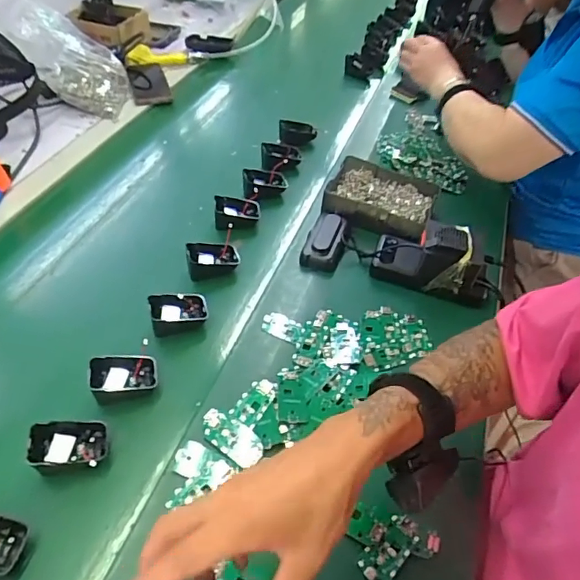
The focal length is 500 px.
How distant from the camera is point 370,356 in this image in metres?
0.594

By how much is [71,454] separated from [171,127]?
2.352 feet

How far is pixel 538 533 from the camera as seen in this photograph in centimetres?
40.9

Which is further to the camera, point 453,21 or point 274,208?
point 453,21

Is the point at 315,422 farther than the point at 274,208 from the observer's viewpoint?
No

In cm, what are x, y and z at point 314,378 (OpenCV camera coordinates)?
(2.7, 9.9, 56.1)

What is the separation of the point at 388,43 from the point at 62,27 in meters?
0.742

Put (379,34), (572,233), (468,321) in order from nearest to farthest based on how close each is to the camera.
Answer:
(468,321), (572,233), (379,34)

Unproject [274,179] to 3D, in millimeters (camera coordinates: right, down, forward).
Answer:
(-25, -181, 822)

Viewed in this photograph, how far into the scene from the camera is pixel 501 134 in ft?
2.413

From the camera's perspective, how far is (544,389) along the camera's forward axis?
40.5 cm

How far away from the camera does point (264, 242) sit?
2.469 feet

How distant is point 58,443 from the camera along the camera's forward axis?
1.610 feet

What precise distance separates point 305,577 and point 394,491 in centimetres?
10.8

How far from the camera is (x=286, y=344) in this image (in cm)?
60.1

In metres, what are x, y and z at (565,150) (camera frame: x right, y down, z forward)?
(0.399, -0.201, 0.727)

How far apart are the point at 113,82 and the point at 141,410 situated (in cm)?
71.5

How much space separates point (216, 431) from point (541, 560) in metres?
0.306

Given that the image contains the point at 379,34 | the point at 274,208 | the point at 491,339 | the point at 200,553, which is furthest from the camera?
the point at 379,34

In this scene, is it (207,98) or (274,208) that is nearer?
(274,208)

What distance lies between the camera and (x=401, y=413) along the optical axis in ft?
1.202

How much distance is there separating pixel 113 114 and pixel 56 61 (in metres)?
0.132

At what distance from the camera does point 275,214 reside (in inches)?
31.27
